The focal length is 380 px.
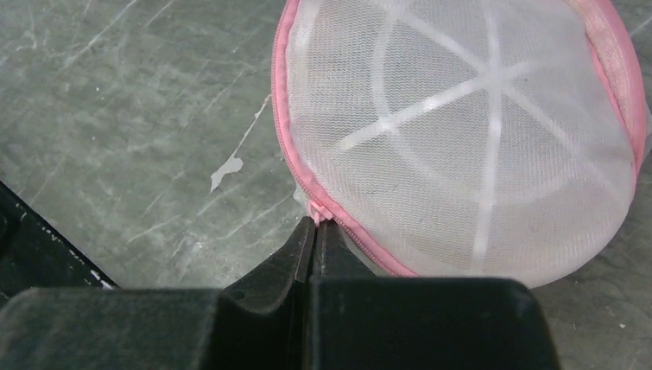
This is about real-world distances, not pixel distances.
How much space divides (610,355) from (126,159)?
361mm

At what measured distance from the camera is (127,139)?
0.31 metres

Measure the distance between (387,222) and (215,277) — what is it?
0.18 meters

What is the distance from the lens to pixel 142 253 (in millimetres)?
294

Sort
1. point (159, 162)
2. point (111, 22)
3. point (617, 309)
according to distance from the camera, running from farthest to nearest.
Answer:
point (111, 22) → point (159, 162) → point (617, 309)

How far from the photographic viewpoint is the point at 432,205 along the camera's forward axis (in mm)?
132

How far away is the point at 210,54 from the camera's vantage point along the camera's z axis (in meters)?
0.31

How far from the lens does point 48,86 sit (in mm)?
344

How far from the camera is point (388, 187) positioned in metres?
0.13

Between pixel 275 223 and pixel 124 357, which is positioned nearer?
pixel 124 357

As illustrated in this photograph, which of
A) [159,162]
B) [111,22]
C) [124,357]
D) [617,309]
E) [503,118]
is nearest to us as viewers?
[124,357]

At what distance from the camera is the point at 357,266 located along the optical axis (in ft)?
0.30

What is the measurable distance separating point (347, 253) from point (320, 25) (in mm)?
87

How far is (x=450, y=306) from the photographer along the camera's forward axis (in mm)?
32

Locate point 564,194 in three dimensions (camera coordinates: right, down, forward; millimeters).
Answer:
(87, 4, 134)

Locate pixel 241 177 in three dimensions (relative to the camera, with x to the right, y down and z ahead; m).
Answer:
(-0.063, -0.006, 0.282)

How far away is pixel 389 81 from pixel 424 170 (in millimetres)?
34

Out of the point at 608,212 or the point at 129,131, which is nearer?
the point at 608,212

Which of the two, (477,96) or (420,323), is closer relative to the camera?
(420,323)

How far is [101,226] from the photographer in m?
0.31

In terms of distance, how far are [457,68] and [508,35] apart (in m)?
0.03

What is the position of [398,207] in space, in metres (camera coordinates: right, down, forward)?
(0.026, 0.008, 0.133)

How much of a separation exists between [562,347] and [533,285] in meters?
0.12
